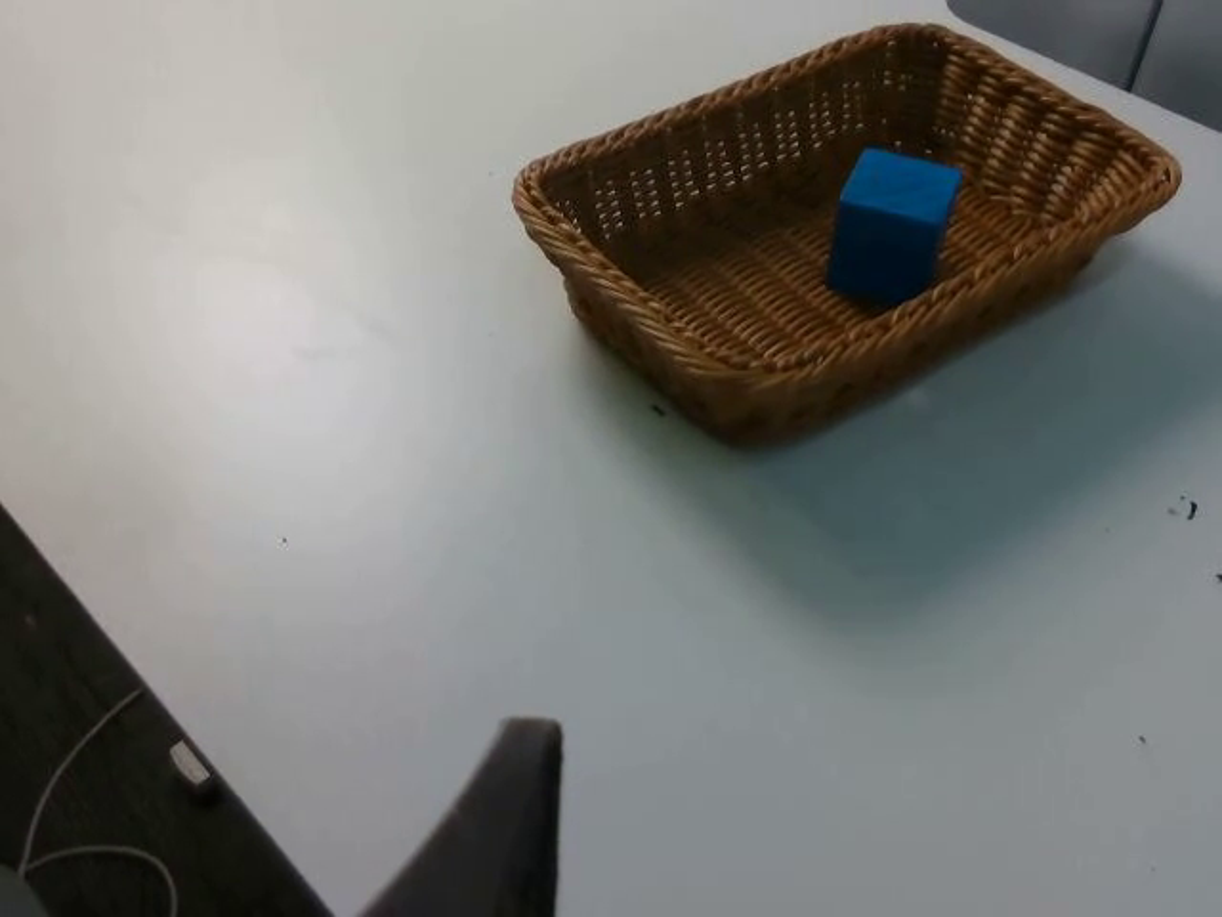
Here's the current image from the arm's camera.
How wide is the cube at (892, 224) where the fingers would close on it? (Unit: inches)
1.9

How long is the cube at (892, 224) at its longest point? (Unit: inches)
2.7

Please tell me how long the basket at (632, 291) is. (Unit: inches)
11.0

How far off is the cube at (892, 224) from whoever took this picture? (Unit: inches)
20.5

